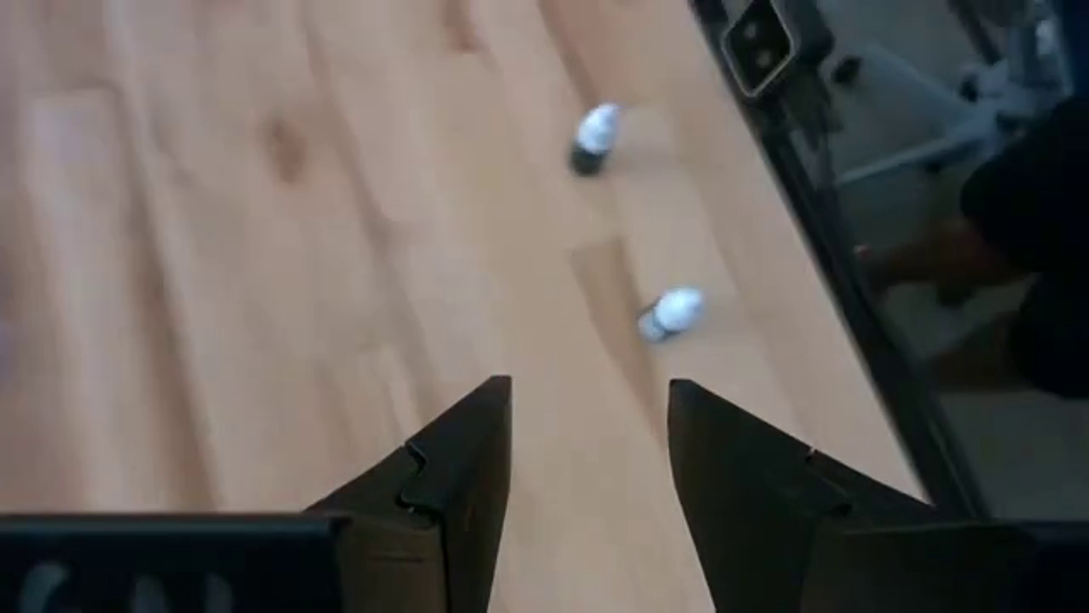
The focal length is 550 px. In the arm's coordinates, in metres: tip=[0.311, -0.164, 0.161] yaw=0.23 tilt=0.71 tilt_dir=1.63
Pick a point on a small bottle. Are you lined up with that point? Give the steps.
Small bottle: at (596, 138)
Going straight down, the gripper lands at: (523, 467)
Gap right in the image ≈ 0.028 m
Gap up in the image ≈ 0.149 m
Image right, in the arm's axes = (cos(yaw), sin(yaw)) = (cos(0.23), sin(0.23)) = (0.974, 0.228)
Image up, in the arm's axes = (-sin(yaw), cos(yaw)) = (-0.228, 0.974)
Move = gap right · image right + gap up · image up = 0.028 · (0.974, 0.228) + 0.149 · (-0.228, 0.974) = (-0.007, 0.152) m
Goal = tip + move = (0.311, -0.164) + (-0.007, 0.152) = (0.304, -0.012) m
Length of the move = √((-0.007)² + 0.152²) = 0.152 m
Lined up (within 0.02 m)? 0.152 ≥ 0.02, so no
